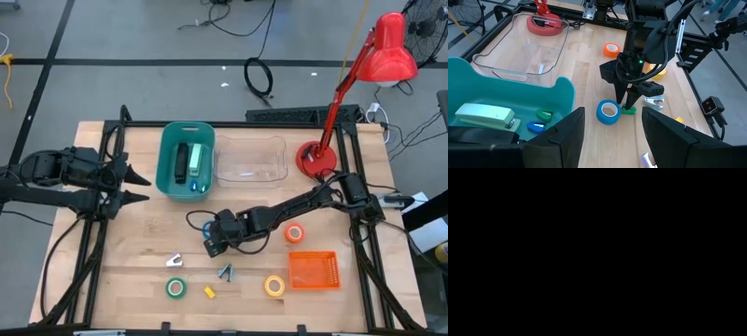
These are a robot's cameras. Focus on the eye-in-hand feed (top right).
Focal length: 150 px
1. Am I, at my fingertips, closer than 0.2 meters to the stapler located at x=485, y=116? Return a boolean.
False
